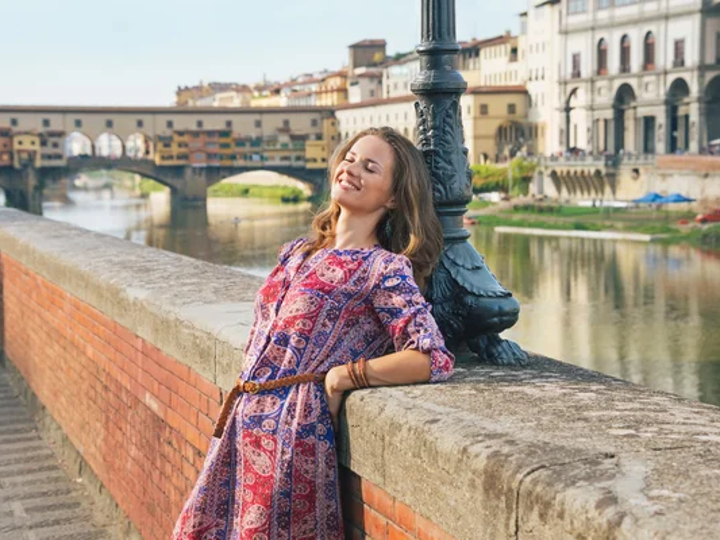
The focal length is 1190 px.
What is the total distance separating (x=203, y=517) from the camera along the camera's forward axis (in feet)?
6.51

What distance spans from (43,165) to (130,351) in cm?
4526

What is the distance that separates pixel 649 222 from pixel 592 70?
1281cm

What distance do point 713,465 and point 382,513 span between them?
0.58 metres

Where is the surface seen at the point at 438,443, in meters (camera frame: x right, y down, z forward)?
(0.11, 0.25, 1.69)

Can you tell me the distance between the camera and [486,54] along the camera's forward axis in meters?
56.7

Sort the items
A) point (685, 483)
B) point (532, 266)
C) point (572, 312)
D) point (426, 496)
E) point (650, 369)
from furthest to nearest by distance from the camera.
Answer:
point (532, 266), point (572, 312), point (650, 369), point (426, 496), point (685, 483)

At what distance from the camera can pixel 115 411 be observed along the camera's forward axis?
3.59 m

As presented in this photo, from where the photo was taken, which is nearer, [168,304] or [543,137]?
[168,304]

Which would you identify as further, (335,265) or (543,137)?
(543,137)

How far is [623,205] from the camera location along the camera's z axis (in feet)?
127

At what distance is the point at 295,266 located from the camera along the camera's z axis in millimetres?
2060

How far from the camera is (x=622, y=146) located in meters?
45.1

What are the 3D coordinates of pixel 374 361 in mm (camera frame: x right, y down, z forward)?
(25, 150, 1961)

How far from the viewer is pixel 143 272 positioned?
12.5 feet

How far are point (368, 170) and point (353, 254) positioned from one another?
18 centimetres

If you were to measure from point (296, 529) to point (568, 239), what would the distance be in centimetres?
3164

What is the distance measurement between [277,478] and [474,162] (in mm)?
50217

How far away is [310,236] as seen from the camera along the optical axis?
218 cm

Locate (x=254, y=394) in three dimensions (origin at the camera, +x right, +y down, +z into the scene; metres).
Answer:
(-0.17, 0.20, 1.94)

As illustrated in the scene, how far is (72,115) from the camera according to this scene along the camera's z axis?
50.2 metres

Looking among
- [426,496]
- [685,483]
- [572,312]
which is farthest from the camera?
[572,312]

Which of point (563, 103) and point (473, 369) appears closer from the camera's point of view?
point (473, 369)
